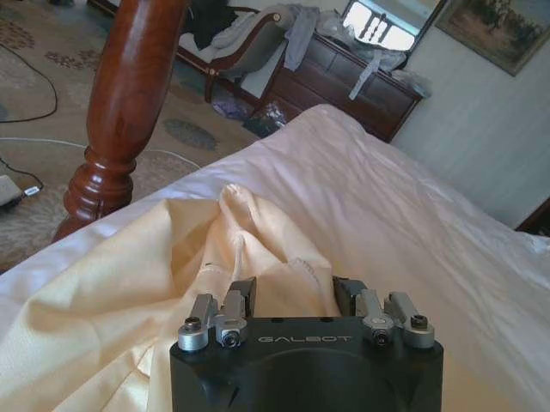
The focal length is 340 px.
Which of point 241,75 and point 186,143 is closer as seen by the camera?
point 186,143

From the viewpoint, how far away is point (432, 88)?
120.84 inches

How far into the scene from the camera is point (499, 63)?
113.17 inches

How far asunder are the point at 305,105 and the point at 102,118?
2.59 meters

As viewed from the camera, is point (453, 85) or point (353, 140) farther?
point (453, 85)

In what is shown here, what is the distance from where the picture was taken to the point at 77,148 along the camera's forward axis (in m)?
1.43

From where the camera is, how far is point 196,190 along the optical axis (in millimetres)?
433

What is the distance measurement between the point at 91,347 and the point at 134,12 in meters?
0.42

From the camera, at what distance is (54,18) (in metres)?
2.60

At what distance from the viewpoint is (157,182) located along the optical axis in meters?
1.56

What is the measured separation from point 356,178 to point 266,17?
2.20 metres

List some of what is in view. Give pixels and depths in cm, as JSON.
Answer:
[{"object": "cream folds", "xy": [128, 292], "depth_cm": 19.9}]

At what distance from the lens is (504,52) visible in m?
2.84

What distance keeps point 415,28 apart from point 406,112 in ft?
2.62

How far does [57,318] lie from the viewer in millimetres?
175

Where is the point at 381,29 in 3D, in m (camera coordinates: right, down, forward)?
(0.913, -1.589, 2.965)

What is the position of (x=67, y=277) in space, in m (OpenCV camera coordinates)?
(-0.115, 0.037, 0.183)

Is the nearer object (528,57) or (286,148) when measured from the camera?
(286,148)
